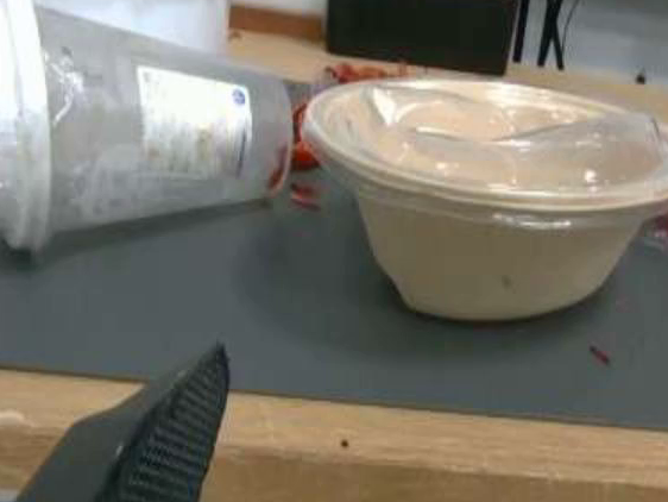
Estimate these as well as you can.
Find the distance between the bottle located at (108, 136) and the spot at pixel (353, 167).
4.9 in
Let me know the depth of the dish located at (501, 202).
8.4 in
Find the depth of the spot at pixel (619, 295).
12.0 in
